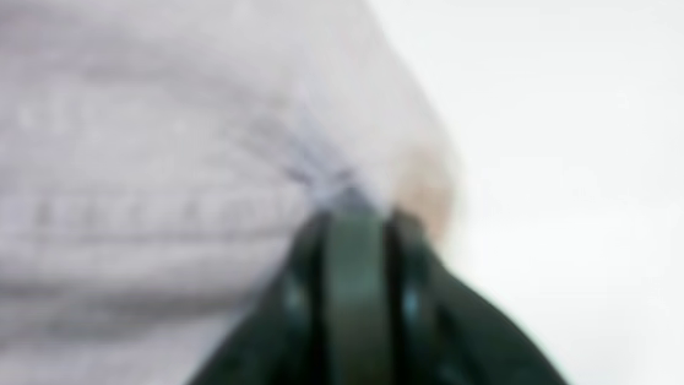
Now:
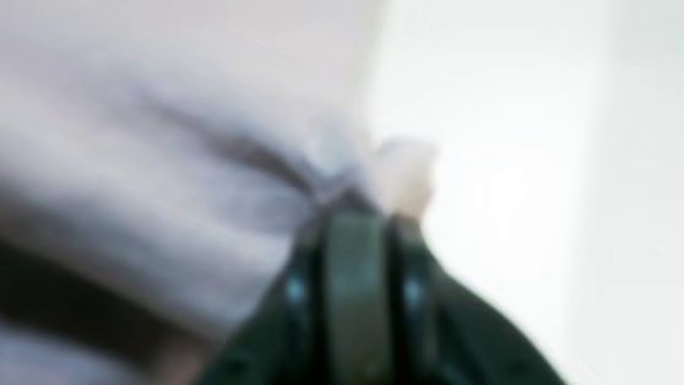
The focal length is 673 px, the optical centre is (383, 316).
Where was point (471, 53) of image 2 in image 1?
[608, 199]
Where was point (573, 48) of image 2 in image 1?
out of view
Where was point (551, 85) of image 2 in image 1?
out of view
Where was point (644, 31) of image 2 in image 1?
out of view
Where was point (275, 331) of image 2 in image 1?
on the gripper
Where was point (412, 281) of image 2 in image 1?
on the gripper
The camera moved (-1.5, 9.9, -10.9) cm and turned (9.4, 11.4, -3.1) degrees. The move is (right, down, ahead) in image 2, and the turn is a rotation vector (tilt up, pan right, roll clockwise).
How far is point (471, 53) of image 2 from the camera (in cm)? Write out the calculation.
Match in image 1: (608, 199)
Lens distortion: small
With the camera's turn undone = (608, 199) rotated by (-9.4, -11.4, 3.1) degrees = (467, 322)
Shift in y = 322 − 53 = 269 px
Pixels from centre = 322 − 316 = 6 px
Depth = (focal length × move down − pixels from centre × move ahead) ÷ shift = (673 × 9.9 − 6 × (-10.9)) ÷ 269 = (6662.7 − (-65.4)) ÷ 269 = 6728.1 ÷ 269 = 25.0 cm
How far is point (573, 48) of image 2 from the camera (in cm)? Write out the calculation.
Match in image 1: out of view, so can't triangulate
Depth by eye ≈ 26.4 cm
